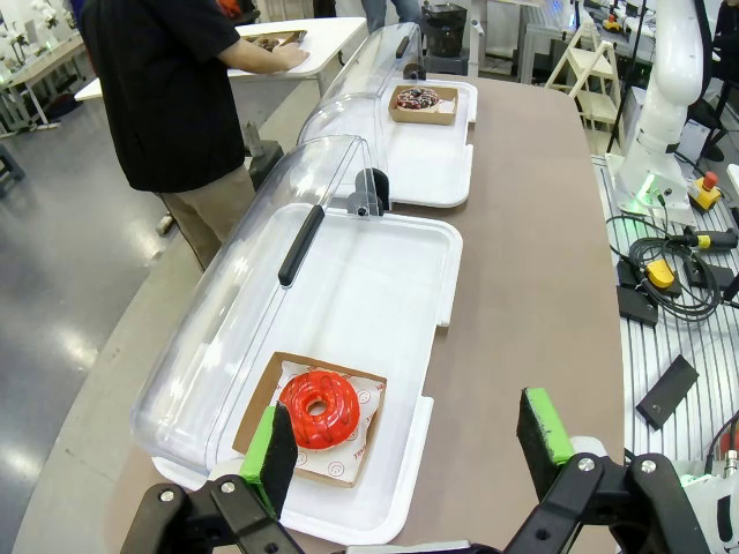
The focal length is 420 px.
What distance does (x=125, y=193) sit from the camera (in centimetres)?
227.7

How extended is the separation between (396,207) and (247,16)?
372.7 cm

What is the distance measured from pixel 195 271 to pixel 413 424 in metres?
1.64

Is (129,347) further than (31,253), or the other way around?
(31,253)

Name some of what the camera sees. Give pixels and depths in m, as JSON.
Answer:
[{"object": "red donut", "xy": [320, 409], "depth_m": 0.455}]

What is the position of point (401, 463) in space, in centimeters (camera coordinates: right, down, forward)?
(3.5, 19.1, 41.4)

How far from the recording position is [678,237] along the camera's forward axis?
74.1cm

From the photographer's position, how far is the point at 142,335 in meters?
1.63

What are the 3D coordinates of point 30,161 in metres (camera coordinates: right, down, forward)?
(-3.093, -1.113, 2.836)

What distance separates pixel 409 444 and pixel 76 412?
162.7 cm

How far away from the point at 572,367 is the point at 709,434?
37.0 cm

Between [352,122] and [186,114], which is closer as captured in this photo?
[352,122]

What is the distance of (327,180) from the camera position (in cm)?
45.8

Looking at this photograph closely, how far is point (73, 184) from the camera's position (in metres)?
2.44

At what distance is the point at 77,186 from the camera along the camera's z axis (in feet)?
7.87

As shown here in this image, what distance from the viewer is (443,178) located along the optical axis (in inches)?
28.03

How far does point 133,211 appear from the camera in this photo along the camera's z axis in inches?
84.73

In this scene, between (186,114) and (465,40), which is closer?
(186,114)
